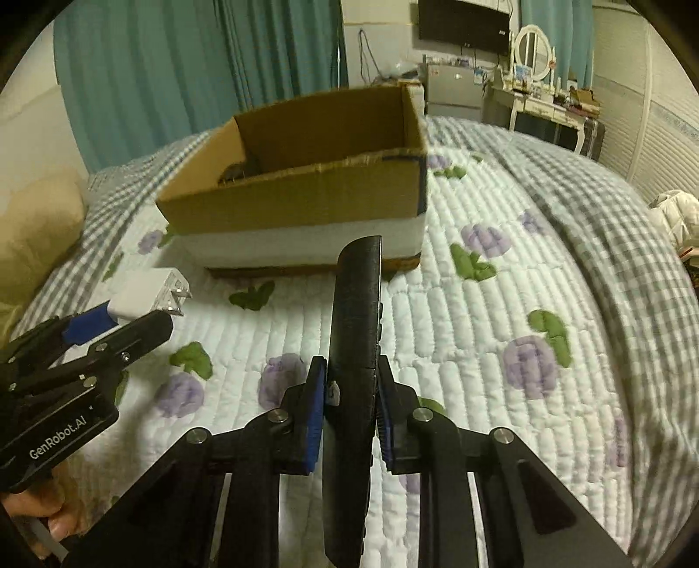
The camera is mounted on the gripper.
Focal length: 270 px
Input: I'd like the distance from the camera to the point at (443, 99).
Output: About 1.378 meters.
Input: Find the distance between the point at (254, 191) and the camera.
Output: Its depth is about 0.161 meters.
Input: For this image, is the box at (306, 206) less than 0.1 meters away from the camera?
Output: No.
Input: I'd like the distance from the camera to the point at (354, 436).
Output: Estimated at 0.085 meters.
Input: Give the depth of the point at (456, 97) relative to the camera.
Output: Somewhere near 1.354 meters.
